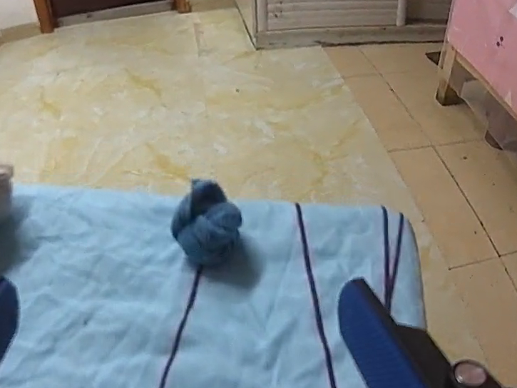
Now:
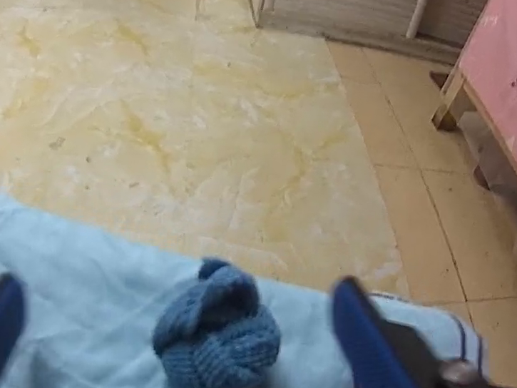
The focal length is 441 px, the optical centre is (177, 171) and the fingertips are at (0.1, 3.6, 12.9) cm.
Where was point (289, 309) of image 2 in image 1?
[255, 209]
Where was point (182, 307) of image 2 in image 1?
[183, 205]
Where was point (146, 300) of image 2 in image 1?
[167, 219]
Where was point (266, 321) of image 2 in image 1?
[230, 204]
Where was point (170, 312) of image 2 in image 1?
[177, 210]
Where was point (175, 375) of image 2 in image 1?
[186, 245]
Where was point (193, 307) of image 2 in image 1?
[187, 203]
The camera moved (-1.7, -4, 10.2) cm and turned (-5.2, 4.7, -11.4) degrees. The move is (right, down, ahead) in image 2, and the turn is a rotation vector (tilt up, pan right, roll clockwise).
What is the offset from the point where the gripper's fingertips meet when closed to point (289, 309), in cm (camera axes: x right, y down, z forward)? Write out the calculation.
Same point in image 1: (255, 209)
Lens distortion: small
Without the rotation = (255, 209) rotated by (5.2, -4.7, 11.4) degrees = (213, 180)
Disparity in y = 180 - 309 = -129 px
Pixels from centre = 180 - 171 = 9 px
Depth = (focal length * move down - pixels from centre * move ahead) / disparity = (441 * (-4) - 9 * 10.2) / (-129) = (-1764 - 91.8) / (-129) = -1855.8 / (-129) = 14.4 cm
Right of the camera: about 3.9 cm
Down from the camera: about 4.8 cm
Offset = (right, down, depth) - fingertips = (3.9, 4.8, 14.4) - (0.1, 3.6, 12.9) = (3.8, 1.2, 1.5) cm
Between the fingers? maybe
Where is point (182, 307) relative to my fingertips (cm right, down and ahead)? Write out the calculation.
Same point in image 1: (183, 205)
Lens distortion: small
Without the rotation = (183, 205) rotated by (5.2, -4.7, 11.4) degrees = (144, 162)
Disparity in y = 162 - 307 = -145 px
Pixels from centre = 162 - 171 = -9 px
Depth = (focal length * move down - pixels from centre * move ahead) / disparity = (441 * (-4) - (-9) * 10.2) / (-145) = (-1764 - (-91.8)) / (-145) = -1672.2 / (-145) = 11.5 cm
Right of the camera: about 0.2 cm
Down from the camera: about 3.7 cm
Offset = (right, down, depth) - fingertips = (0.2, 3.7, 11.5) - (0.1, 3.6, 12.9) = (0.1, 0.1, -1.4) cm
Between the fingers? yes
